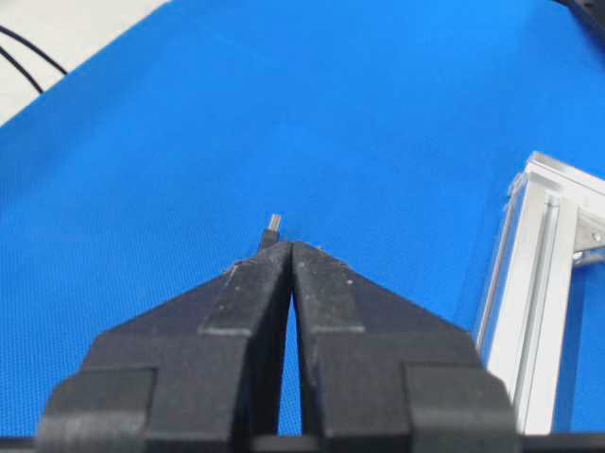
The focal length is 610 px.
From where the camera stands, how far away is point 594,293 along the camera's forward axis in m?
0.30

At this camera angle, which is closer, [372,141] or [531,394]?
[531,394]

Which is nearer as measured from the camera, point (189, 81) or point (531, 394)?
point (531, 394)

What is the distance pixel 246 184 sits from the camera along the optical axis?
30.3 centimetres

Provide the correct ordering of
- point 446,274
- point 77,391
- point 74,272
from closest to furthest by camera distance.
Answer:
1. point 77,391
2. point 74,272
3. point 446,274

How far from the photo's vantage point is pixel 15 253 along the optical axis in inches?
9.97

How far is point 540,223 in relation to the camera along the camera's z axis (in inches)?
11.29

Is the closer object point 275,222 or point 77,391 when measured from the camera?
point 77,391

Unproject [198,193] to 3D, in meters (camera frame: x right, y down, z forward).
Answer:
(-0.048, -0.020, 0.293)

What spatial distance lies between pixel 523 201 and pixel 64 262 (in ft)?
0.68

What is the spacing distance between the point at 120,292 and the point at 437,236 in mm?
152

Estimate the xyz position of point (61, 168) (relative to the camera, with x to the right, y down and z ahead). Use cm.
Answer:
(-11.1, -3.1, 28.7)

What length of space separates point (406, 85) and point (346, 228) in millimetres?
131

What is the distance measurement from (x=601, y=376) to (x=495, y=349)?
0.07 meters

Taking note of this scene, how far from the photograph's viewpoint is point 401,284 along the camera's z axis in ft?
0.92

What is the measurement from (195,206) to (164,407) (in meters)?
0.23

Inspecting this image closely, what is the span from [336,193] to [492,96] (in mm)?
147

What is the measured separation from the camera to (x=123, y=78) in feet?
1.10

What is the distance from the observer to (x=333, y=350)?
7.8 centimetres

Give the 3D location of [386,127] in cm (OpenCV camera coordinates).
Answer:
(5.0, -6.1, 35.0)

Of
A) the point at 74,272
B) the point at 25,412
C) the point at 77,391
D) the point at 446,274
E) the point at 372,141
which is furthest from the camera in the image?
the point at 372,141

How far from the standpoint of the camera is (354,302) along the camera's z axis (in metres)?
0.10

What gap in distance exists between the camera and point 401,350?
7.8 centimetres
